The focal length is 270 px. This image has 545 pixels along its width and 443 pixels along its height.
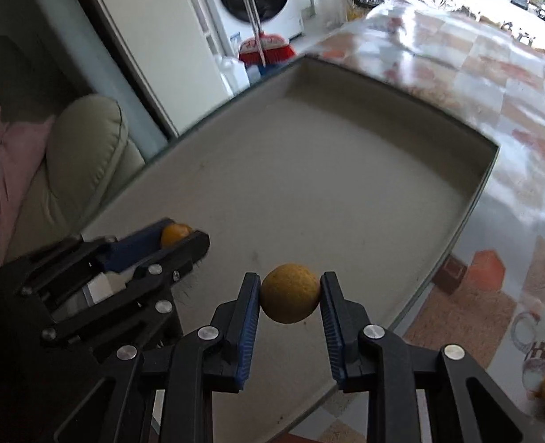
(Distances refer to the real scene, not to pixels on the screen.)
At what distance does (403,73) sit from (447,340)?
0.271m

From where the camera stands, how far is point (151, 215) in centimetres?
21.5

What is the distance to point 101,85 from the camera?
0.634 metres

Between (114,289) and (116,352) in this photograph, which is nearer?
(116,352)

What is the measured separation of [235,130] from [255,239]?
0.112 m

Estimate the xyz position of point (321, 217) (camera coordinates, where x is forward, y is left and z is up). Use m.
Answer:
(0.184, -0.034, 0.002)

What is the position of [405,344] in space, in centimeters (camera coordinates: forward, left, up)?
(6.8, -3.9, -3.7)

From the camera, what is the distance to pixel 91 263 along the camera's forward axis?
13.0 centimetres

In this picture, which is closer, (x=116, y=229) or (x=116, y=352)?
(x=116, y=352)

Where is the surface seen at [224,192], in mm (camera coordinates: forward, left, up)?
(210, 37, 22)

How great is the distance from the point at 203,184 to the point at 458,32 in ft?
1.498

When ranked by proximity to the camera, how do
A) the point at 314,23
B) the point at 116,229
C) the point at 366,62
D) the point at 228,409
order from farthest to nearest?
the point at 314,23 → the point at 366,62 → the point at 116,229 → the point at 228,409

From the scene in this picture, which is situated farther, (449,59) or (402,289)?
(449,59)

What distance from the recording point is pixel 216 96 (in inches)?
36.79

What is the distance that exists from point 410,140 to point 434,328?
147 millimetres

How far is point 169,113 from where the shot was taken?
838 millimetres

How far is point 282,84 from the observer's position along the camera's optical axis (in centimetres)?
24.1

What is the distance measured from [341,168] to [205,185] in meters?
0.109

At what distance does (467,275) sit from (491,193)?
0.245 feet

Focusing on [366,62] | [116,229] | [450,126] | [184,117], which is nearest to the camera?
[450,126]

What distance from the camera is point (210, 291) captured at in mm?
173

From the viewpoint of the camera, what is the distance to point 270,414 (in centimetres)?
12.9

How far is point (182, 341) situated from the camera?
7.4cm
